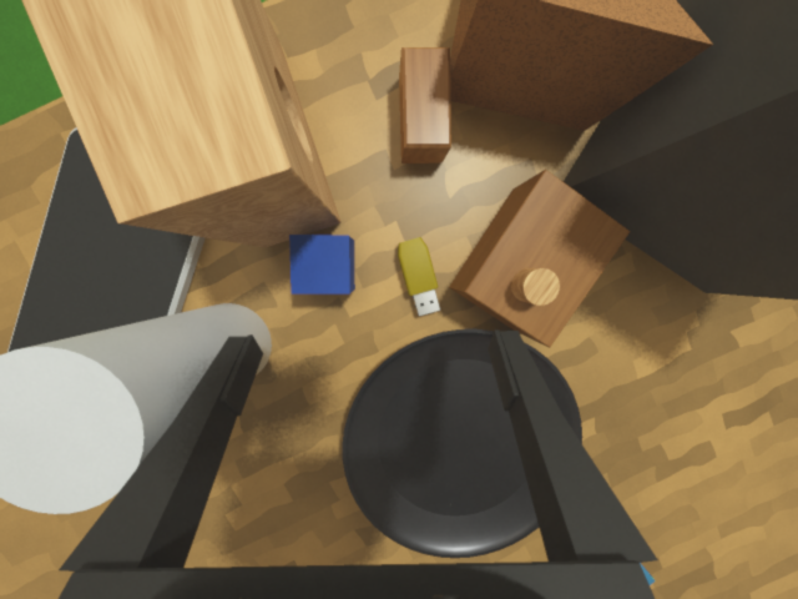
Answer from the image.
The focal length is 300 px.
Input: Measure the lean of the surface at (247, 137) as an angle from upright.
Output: approximately 90 deg
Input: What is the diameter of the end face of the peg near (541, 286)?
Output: approximately 15mm
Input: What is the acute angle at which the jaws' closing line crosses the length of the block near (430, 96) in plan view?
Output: approximately 89 deg
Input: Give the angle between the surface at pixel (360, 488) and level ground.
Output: approximately 31 deg
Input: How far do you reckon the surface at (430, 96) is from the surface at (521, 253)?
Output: approximately 81mm
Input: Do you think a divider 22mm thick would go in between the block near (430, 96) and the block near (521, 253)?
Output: yes
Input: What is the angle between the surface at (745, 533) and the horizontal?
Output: approximately 0 deg
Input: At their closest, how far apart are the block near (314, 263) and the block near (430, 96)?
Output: approximately 47mm
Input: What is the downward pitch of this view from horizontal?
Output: approximately 83 deg
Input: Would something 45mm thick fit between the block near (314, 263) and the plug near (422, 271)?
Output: no
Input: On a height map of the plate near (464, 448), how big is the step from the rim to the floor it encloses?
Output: approximately 8mm
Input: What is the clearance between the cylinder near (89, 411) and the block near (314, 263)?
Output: approximately 29mm
